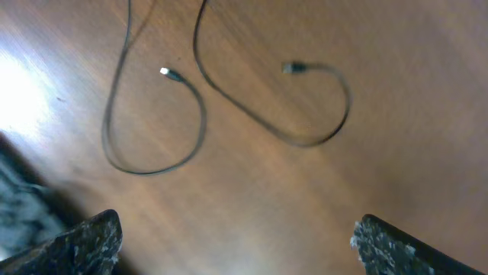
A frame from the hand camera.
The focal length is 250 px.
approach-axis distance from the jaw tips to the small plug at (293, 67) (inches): 11.6
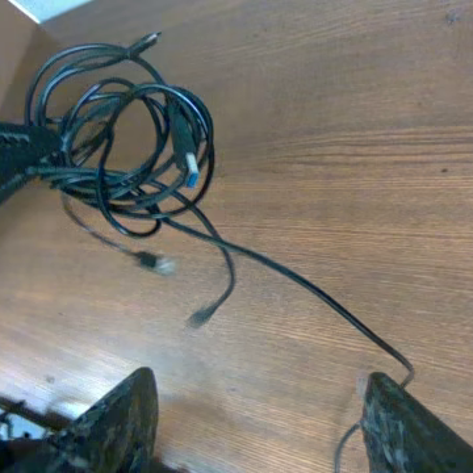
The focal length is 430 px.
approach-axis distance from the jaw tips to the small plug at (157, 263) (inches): 14.8
